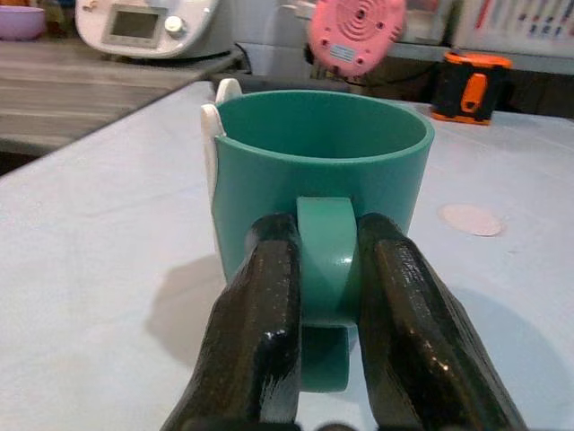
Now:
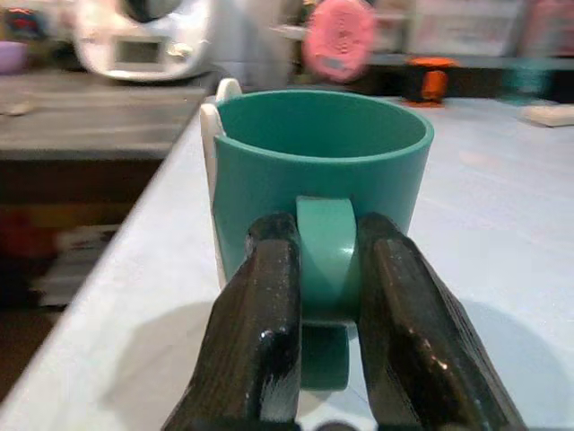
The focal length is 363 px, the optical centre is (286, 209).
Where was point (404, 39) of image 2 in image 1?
[453, 27]
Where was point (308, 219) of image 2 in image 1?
moved
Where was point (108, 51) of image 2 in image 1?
[105, 22]
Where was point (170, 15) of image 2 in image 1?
out of view
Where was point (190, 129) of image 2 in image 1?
[120, 122]
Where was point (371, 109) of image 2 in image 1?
moved
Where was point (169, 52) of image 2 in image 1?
[167, 27]
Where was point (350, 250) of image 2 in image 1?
moved
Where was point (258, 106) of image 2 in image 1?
moved
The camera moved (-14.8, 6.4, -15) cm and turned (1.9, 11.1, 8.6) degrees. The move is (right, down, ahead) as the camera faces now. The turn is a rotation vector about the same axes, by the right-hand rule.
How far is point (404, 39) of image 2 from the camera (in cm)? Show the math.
Match in image 1: (453, 27)
Lens distortion: small
Corrected for the turn = (453, 27) rotated by (-1.9, -11.1, -8.6) degrees = (347, 36)
Disparity in x = 347 - 404 = -57 px
Pixels from centre = 347 - 286 = 61 px
Depth = (focal length × move right - pixels from centre × move ahead) / disparity = (363 × (-14.8) - 61 × (-15)) / (-57) = (-5372.4 - (-915)) / (-57) = -4457.4 / (-57) = 78.2 cm
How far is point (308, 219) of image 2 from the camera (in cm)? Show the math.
Match in image 1: it moved, so can't triangulate
Depth by eye ≈ 8.9 cm
